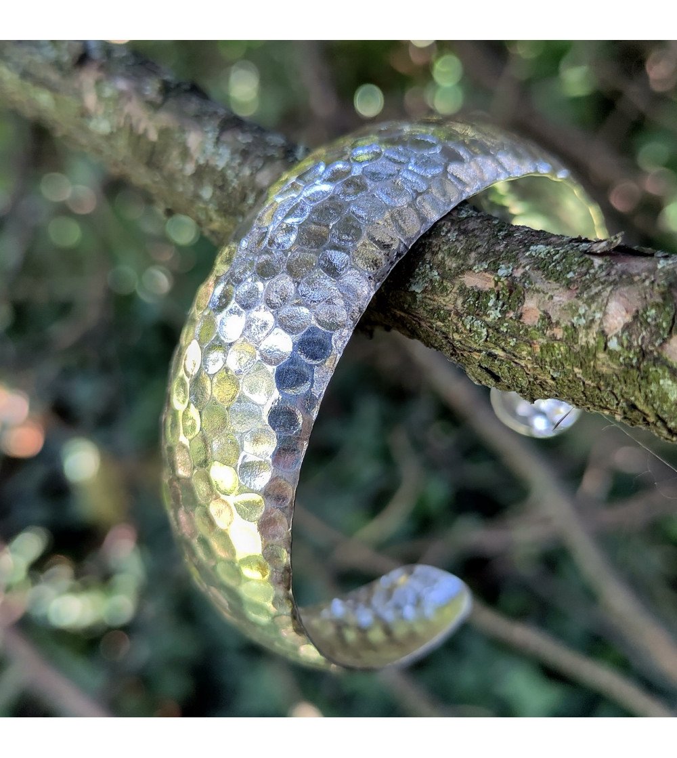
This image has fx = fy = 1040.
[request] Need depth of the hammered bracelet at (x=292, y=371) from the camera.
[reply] 108 mm
